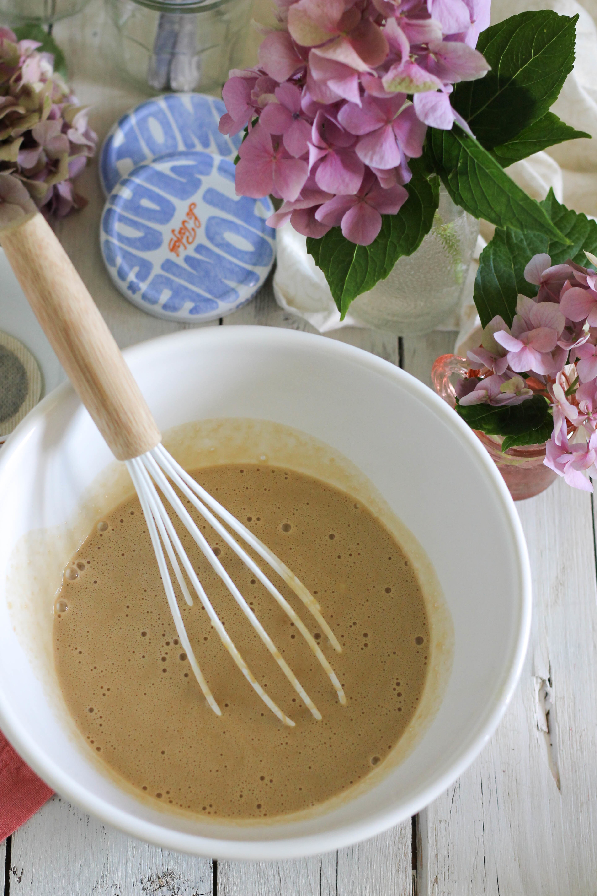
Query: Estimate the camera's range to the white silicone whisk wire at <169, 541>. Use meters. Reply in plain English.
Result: The white silicone whisk wire at <169, 541> appears at a camera distance of 0.524 metres.
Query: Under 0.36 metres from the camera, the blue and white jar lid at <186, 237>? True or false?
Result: false
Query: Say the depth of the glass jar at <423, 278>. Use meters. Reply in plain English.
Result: From where the picture was taken, the glass jar at <423, 278> is about 0.583 metres away.
